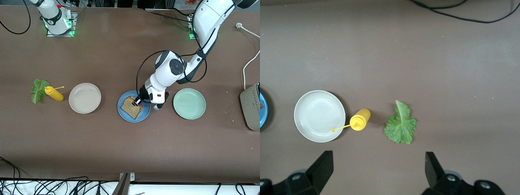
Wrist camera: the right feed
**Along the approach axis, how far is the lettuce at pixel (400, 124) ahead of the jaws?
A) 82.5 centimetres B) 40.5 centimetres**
B

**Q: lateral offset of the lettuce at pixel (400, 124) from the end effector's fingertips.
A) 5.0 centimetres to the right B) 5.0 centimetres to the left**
A

